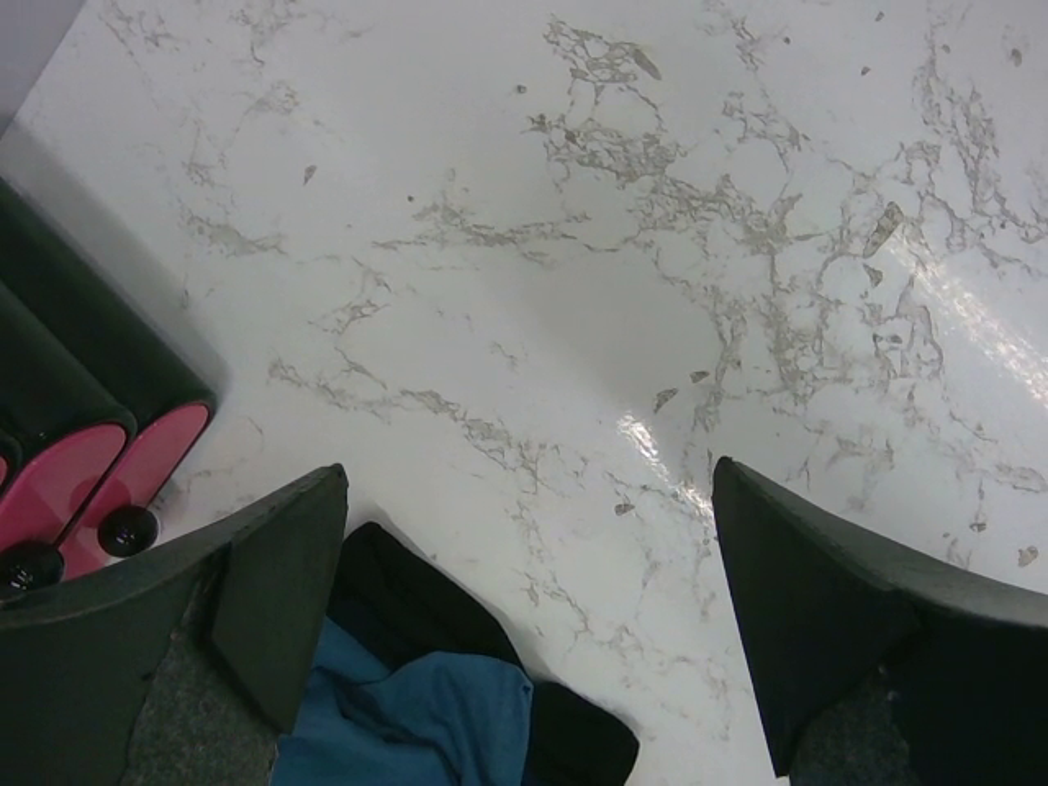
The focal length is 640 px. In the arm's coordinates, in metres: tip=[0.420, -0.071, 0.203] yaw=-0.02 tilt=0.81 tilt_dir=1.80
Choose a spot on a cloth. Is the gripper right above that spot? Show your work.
Cloth: pixel (446, 719)
Going straight down, the gripper lands at: (624, 394)
Error right in the picture ≈ -0.090 m
Error up in the picture ≈ -0.173 m
Picture right, in the arm's axes = (cos(yaw), sin(yaw)) = (cos(-0.02), sin(-0.02)) = (1.000, -0.020)
Picture up, in the arm's axes = (-sin(yaw), cos(yaw)) = (0.020, 1.000)
Move = error right × picture right + error up × picture up = -0.090 × (1.000, -0.020) + (-0.173) × (0.020, 1.000) = (-0.093, -0.171) m
Target = tip + move = (0.420, -0.071) + (-0.093, -0.171) = (0.327, -0.242) m
Length of the move = √((-0.093)² + (-0.171)²) = 0.195 m
Lined up (within 0.02 m)? 0.195 ≥ 0.02, so no
